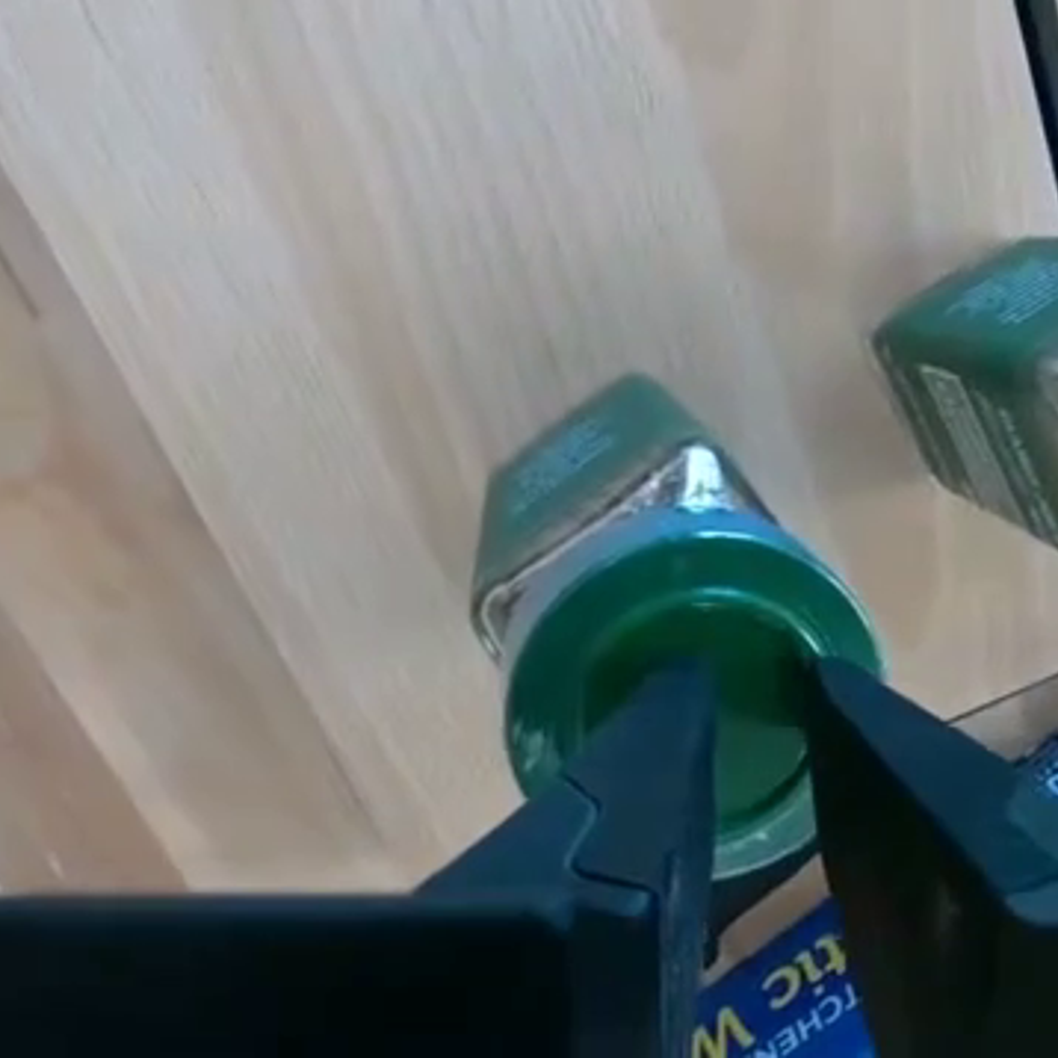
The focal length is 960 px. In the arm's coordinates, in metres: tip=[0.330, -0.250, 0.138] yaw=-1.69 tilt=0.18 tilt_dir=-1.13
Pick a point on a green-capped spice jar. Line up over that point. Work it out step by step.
Green-capped spice jar: at (645, 571)
Going straight down, the gripper lands at: (766, 691)
Gap right in the picture ≈ -0.014 m
Gap up in the picture ≈ 0.015 m
Picture right, in the arm's axes = (cos(yaw), sin(yaw)) = (cos(-1.69), sin(-1.69)) = (-0.119, -0.993)
Picture up, in the arm's axes = (-sin(yaw), cos(yaw)) = (0.993, -0.119)
Move = gap right × picture right + gap up × picture up = -0.014 × (-0.119, -0.993) + 0.015 × (0.993, -0.119) = (0.017, 0.012) m
Goal = tip + move = (0.330, -0.250) + (0.017, 0.012) = (0.347, -0.238) m
Distance to move = √(0.017² + 0.012²) = 0.021 m
Lined up already (within 0.02 m)? 0.021 ≥ 0.02, so no
